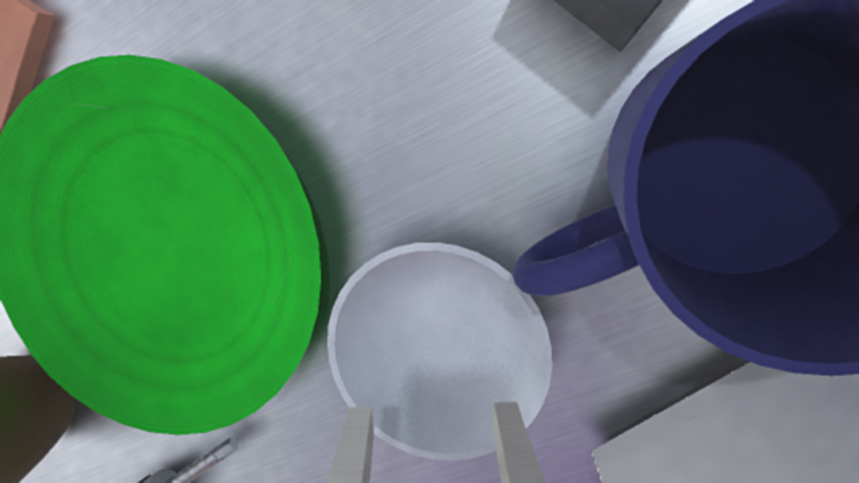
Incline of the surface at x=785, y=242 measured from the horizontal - 0°
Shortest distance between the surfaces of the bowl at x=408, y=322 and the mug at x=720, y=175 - 1.2 centimeters
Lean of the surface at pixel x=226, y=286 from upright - 90°
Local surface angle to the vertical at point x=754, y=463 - 25°
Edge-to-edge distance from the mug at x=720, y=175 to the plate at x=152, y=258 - 8.2 centimeters
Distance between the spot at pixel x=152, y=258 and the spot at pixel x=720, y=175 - 24.0 centimeters
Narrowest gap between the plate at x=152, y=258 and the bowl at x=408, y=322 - 0.8 centimeters
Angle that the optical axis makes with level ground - 72°
